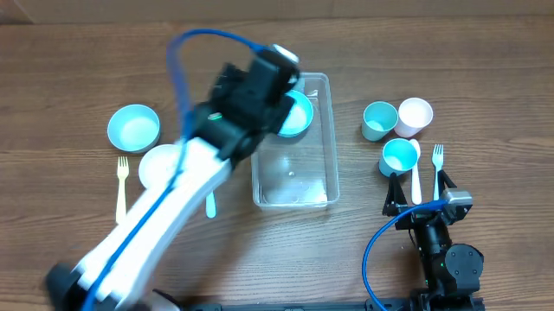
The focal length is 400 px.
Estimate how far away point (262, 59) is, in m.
0.49
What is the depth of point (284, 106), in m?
0.64
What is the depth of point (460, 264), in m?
0.59
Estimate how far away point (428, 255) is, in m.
0.68
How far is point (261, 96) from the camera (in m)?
0.50
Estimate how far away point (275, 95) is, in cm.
52.3
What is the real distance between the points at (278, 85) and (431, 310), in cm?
44.2
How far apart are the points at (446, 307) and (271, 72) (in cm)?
47.1
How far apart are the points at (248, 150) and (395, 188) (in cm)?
34.6
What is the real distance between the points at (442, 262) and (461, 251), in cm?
3.2
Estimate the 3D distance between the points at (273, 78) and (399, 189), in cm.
35.2
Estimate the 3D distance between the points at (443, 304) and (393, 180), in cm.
22.3
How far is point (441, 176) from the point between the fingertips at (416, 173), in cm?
4.8
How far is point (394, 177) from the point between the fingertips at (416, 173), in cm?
5.4
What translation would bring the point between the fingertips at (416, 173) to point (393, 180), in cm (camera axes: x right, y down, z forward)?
-5.1, 1.2, -2.3
